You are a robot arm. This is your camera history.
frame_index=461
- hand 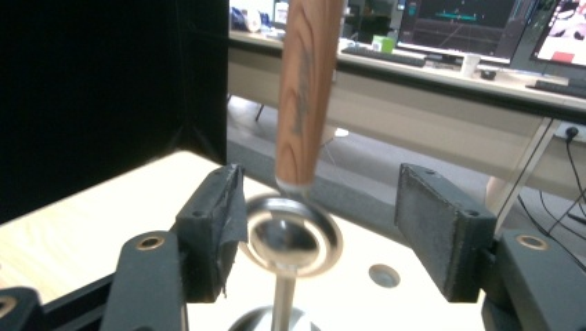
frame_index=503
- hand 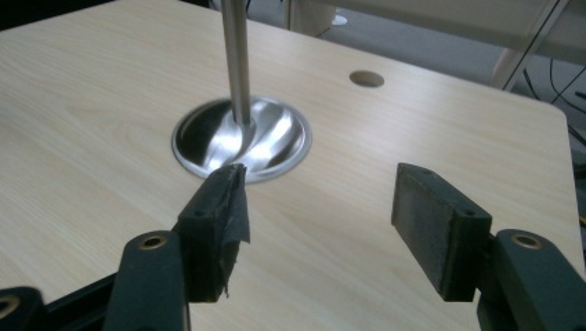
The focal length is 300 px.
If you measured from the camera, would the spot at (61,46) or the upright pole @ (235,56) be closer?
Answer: The upright pole @ (235,56)
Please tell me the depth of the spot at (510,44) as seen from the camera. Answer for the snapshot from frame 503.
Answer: 125 cm
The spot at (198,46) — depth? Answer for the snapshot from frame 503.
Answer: 47 cm
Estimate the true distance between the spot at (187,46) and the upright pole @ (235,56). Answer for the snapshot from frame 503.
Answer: 26 cm
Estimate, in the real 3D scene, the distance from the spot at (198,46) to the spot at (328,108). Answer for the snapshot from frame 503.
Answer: 25 cm
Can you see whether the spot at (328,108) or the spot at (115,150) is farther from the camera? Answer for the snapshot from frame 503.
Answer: The spot at (328,108)
